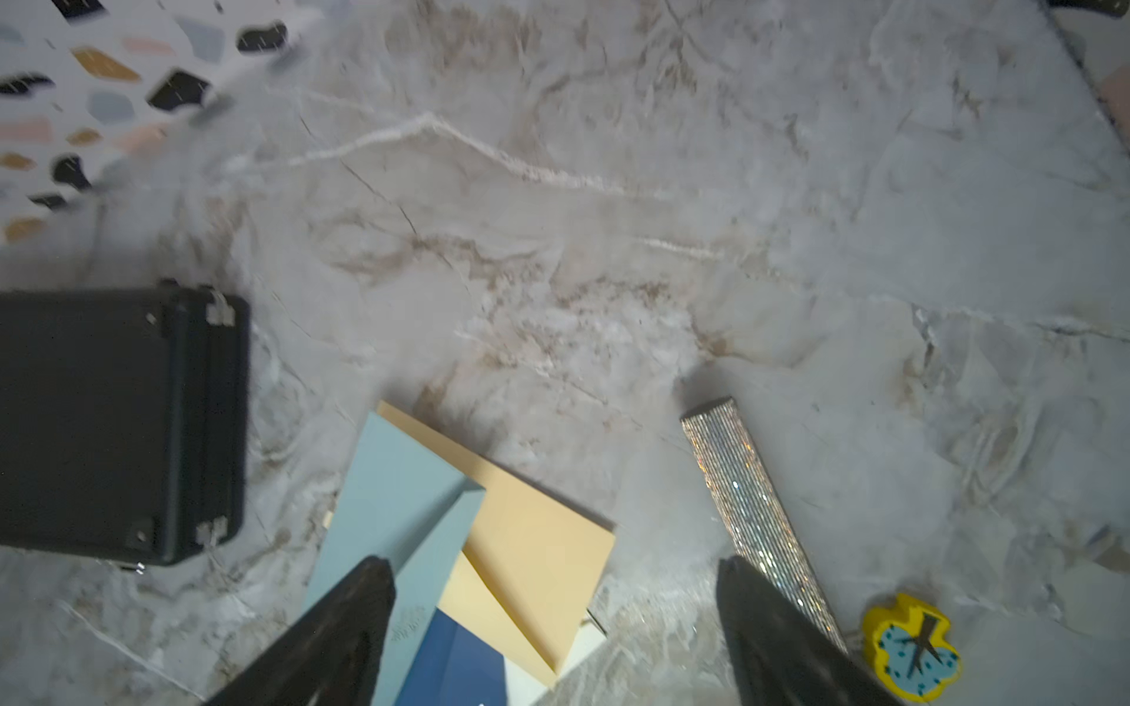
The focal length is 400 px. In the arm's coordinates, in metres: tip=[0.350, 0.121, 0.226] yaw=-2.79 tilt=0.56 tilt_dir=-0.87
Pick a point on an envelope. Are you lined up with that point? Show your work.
Envelope: pixel (409, 503)
Going straight down, the gripper lands at: (617, 438)
Offset right in the image ≈ -0.155 m
Offset up in the image ≈ -0.048 m
Image right, in the arm's axes = (cos(yaw), sin(yaw)) = (cos(-2.79), sin(-2.79)) = (-0.939, -0.344)
Image up, in the arm's axes = (-sin(yaw), cos(yaw)) = (0.344, -0.939)
Move = offset right × image right + offset up × image up = -0.155 × (-0.939, -0.344) + (-0.048) × (0.344, -0.939) = (0.129, 0.098) m
Goal = tip + move = (0.350, 0.121) + (0.129, 0.098) = (0.479, 0.219) m
Length of the move = √(0.129² + 0.098²) = 0.162 m
Lined up (within 0.02 m)? 0.162 ≥ 0.02, so no
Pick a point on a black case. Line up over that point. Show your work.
Black case: pixel (123, 366)
Going straight down, the gripper lands at: (617, 438)
Offset right in the image ≈ -0.384 m
Offset up in the image ≈ 0.048 m
Image right, in the arm's axes = (cos(yaw), sin(yaw)) = (cos(-2.79), sin(-2.79)) = (-0.939, -0.344)
Image up, in the arm's axes = (-sin(yaw), cos(yaw)) = (0.344, -0.939)
Move = offset right × image right + offset up × image up = -0.384 × (-0.939, -0.344) + 0.048 × (0.344, -0.939) = (0.377, 0.087) m
Goal = tip + move = (0.350, 0.121) + (0.377, 0.087) = (0.727, 0.208) m
Length of the move = √(0.377² + 0.087²) = 0.387 m
Already lined up (within 0.02 m)? 0.387 ≥ 0.02, so no
